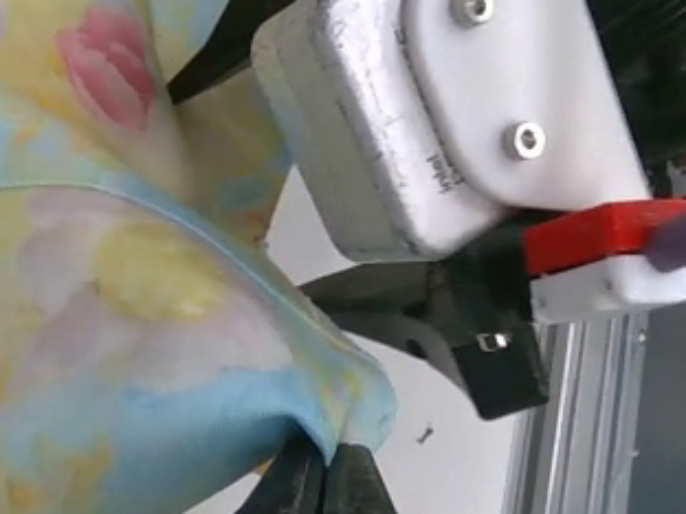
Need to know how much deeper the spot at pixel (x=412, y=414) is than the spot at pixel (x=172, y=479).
24.9 cm
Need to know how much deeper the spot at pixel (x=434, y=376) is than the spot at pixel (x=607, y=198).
27.1 cm
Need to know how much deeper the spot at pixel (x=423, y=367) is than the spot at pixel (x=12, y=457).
25.6 cm
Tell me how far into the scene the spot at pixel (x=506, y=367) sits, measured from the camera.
18.9 cm
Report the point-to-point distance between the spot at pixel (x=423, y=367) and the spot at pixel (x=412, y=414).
2.3 cm
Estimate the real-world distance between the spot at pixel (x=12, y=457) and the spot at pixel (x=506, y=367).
10.4 cm
